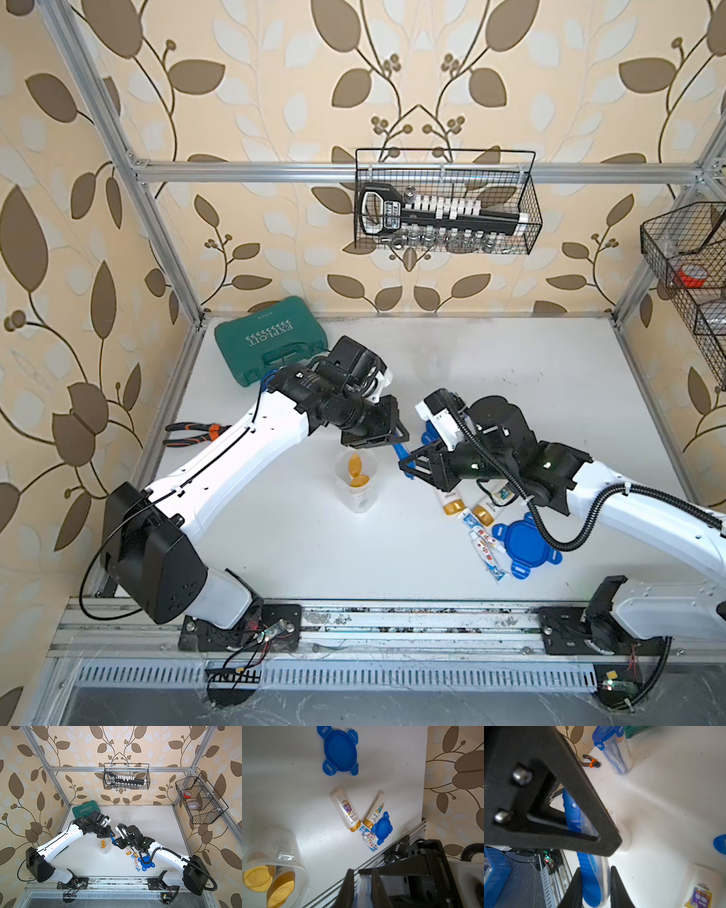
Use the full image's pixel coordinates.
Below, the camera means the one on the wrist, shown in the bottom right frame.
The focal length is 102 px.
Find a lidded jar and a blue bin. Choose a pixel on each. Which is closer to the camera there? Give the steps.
Lidded jar: pixel (615, 749), depth ≈ 28.7 cm
Blue bin: pixel (486, 868), depth ≈ 57.1 cm
Depths: 28.7 < 57.1
Closer: lidded jar
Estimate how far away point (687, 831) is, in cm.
21.1
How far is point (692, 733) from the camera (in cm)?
28.0
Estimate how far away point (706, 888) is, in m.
0.170
